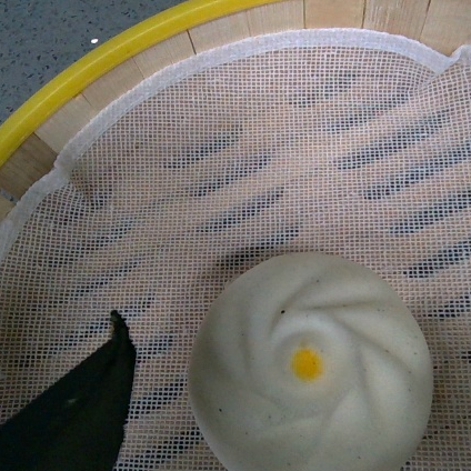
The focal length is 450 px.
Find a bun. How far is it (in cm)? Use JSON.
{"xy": [307, 382], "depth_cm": 8.6}
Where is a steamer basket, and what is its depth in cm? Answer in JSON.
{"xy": [31, 159], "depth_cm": 12.3}
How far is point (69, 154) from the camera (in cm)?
13.1
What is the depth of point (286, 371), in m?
0.087
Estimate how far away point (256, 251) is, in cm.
13.4
